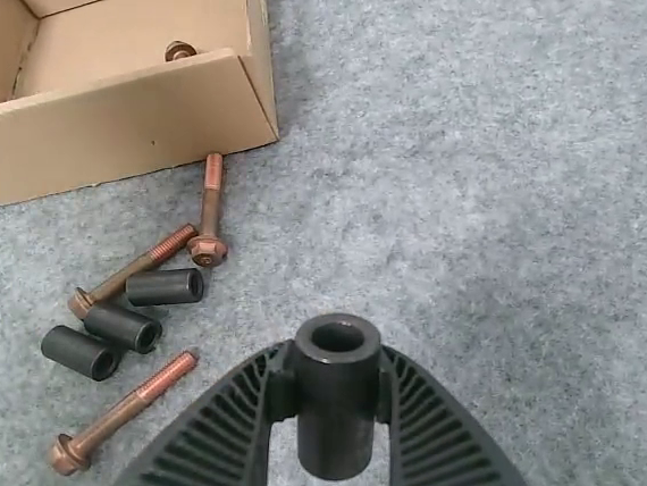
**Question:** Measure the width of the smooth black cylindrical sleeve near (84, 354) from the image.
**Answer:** approx. 17 millimetres

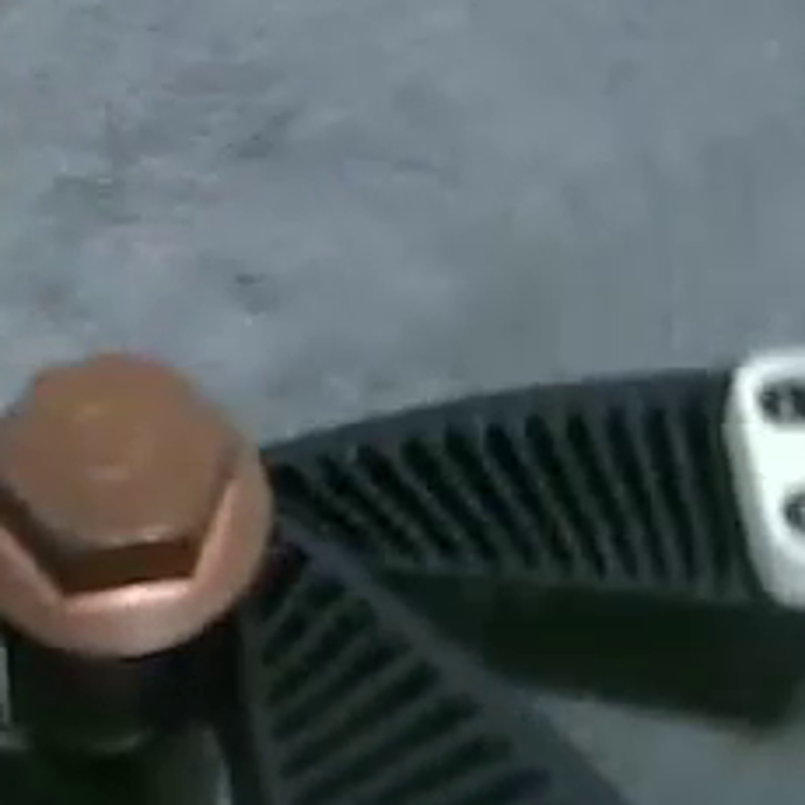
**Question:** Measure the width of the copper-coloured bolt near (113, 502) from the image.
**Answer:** approx. 21 millimetres

